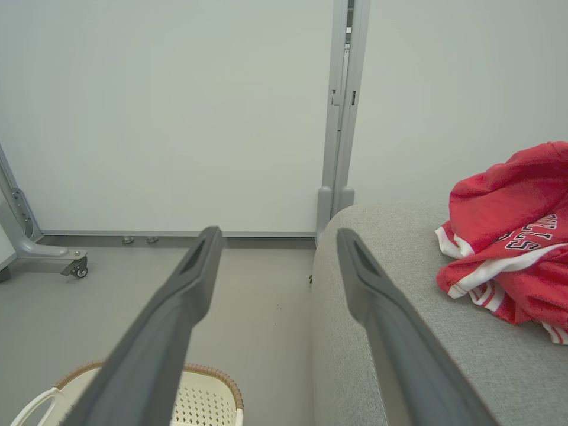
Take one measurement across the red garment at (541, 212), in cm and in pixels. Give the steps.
Physical size ≈ 15.5 cm
Opposite edges: (541, 145), (541, 323)
Apparent size = 323 − 145 = 178 px
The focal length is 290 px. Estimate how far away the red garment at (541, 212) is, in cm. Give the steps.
Distance = focal length × physical size / apparent size = 290 × 15.5 / 178 = 25.3 cm
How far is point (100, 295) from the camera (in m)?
0.809
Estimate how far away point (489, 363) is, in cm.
23.4
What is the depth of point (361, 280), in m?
0.085
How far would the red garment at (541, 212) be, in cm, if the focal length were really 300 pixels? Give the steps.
Distance = focal length × physical size / apparent size = 300 × 15.5 / 178 = 26.1 cm
